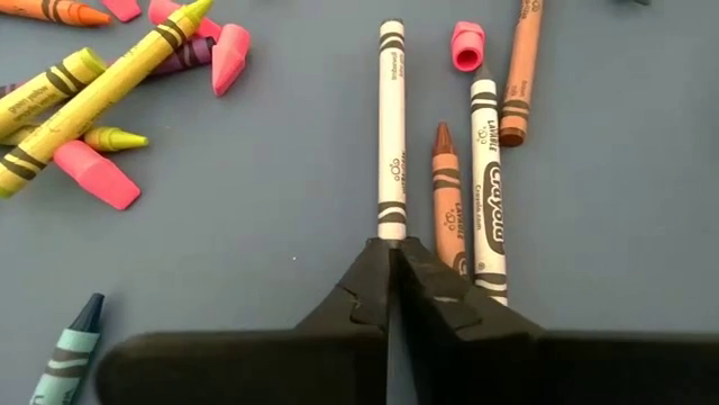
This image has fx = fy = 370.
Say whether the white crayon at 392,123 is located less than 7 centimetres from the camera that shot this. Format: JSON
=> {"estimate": false}
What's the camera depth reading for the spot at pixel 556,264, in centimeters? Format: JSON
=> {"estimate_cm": 11.0}
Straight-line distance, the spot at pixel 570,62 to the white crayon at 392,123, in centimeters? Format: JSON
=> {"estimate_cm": 7.6}
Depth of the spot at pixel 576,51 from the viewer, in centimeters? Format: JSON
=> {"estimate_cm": 13.7}
